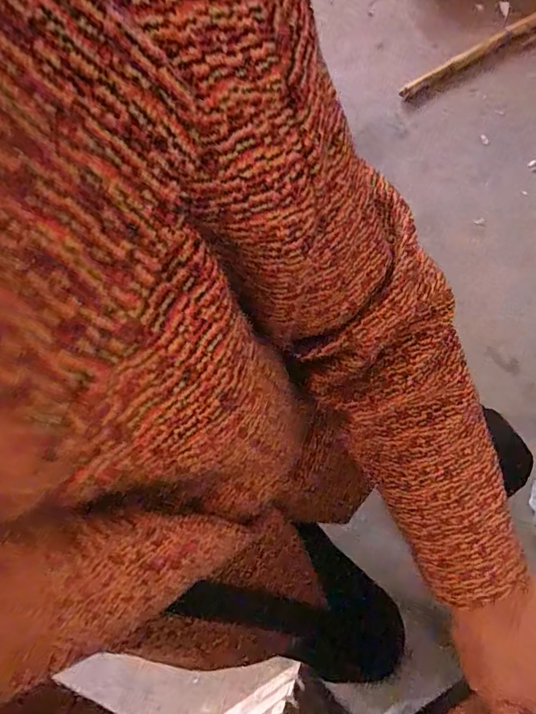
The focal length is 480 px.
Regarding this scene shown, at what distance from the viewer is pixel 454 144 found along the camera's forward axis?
103.6cm

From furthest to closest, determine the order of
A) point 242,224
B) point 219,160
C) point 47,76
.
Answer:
point 242,224, point 219,160, point 47,76

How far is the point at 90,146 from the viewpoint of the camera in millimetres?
134

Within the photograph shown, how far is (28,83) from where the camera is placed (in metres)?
0.128

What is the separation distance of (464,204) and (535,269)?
21.6 cm

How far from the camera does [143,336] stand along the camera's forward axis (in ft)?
0.533

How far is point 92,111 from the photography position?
0.433 ft

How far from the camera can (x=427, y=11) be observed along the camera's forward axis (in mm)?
1079

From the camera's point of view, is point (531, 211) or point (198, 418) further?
point (531, 211)

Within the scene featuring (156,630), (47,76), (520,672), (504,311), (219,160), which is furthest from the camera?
(504,311)

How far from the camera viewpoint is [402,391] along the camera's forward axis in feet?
0.951

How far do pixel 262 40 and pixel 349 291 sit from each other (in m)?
0.126

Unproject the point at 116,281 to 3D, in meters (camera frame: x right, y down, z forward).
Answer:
(-0.036, -0.019, 0.140)

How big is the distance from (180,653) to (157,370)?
390mm

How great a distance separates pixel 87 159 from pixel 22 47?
0.95 inches

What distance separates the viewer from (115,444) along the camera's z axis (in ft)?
0.581

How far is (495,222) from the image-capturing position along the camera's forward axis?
98.8cm

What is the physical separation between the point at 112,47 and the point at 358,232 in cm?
14.6

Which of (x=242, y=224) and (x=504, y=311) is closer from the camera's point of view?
(x=242, y=224)

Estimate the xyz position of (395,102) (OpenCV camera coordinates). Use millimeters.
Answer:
(308, -588, 1085)

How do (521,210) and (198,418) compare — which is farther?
(521,210)

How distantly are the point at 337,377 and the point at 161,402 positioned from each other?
0.156 metres

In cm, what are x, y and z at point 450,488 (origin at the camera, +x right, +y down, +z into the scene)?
(12.2, 8.7, 29.6)
